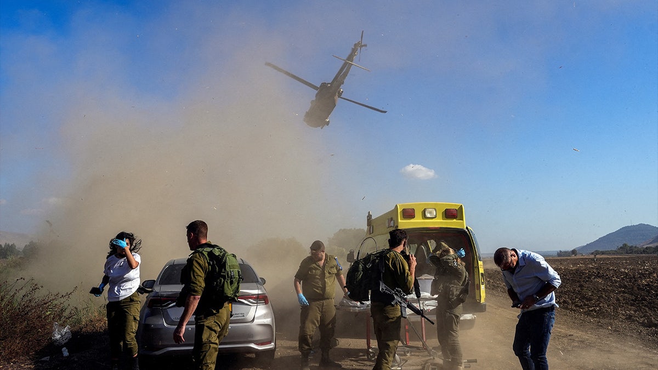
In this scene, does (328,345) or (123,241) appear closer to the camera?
(123,241)

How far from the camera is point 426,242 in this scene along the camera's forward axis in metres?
9.12

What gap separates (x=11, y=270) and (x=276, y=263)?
1527 centimetres

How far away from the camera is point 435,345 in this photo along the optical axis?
7.40 meters

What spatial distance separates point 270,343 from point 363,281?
1.85 meters

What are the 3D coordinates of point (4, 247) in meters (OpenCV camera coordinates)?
(-44.56, 8.57, 57.25)

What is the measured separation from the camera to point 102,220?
22203 millimetres

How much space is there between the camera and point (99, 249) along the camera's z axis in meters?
21.1

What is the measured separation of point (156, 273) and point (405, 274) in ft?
56.5

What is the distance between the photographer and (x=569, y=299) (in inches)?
488

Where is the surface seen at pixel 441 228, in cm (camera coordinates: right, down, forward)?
(196, 76, 729)

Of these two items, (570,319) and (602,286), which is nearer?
(570,319)

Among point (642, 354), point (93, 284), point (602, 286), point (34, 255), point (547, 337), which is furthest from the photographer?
point (34, 255)

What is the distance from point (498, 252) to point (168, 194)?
2336cm

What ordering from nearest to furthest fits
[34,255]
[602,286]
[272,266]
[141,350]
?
[141,350]
[602,286]
[34,255]
[272,266]

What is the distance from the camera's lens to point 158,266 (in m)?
20.1

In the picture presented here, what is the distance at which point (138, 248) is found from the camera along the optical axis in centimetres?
596

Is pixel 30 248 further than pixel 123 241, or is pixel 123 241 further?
pixel 30 248

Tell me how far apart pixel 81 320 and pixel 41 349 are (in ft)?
6.90

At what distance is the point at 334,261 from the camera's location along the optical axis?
632 cm

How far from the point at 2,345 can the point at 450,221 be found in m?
7.25

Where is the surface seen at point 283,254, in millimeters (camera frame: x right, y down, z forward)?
(-3384, 5209, 31219)

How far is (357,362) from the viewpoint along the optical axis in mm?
6371
